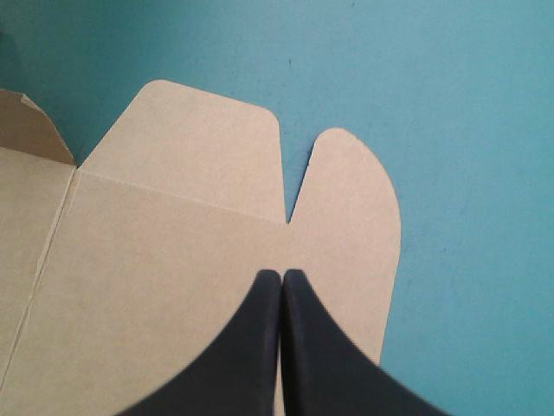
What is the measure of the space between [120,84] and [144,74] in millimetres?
22

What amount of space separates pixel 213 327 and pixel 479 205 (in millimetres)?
259

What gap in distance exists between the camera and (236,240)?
364 millimetres

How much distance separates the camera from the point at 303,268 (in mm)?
365

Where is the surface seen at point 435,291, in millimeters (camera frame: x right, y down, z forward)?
(138, 90, 372)

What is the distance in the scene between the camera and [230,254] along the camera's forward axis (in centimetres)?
36.2

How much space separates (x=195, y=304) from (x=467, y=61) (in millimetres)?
340

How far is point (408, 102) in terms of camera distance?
0.41 m

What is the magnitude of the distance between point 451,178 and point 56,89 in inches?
14.13

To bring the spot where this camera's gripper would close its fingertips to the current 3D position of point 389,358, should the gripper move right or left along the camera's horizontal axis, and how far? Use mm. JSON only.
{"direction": "right", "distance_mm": 92}

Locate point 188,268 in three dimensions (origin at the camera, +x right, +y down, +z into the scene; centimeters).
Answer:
(-7.3, 6.7, 35.6)

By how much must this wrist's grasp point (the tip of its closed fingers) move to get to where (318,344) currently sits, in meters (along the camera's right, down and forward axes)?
(0.007, -0.003, -0.041)

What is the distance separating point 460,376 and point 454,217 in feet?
0.44

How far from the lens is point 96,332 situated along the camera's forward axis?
1.117ft

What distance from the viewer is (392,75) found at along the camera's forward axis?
1.342 ft

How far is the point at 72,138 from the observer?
1.202 feet

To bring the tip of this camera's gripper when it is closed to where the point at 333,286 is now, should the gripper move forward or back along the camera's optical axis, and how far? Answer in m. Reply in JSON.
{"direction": "forward", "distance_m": 0.242}

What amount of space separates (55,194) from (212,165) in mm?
130

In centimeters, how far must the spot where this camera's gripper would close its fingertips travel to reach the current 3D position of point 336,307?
25.3

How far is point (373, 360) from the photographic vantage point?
14.01 inches

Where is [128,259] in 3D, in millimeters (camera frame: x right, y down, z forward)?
(-121, 59, 354)

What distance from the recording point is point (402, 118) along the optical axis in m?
0.40
